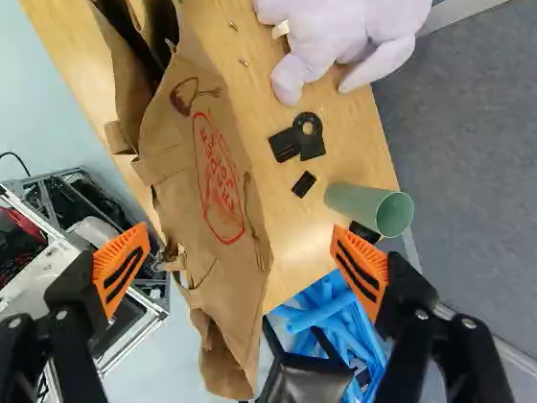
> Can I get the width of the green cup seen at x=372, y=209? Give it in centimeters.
Best guess: 7.6 centimeters.
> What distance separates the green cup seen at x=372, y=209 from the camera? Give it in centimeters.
Maybe 41.8 centimeters.
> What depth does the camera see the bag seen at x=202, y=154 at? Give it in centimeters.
The depth is 29.1 centimeters.
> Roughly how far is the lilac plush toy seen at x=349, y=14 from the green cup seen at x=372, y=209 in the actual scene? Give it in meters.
Looks like 0.339 meters.
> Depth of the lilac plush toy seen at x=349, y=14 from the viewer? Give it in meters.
The depth is 0.380 meters.
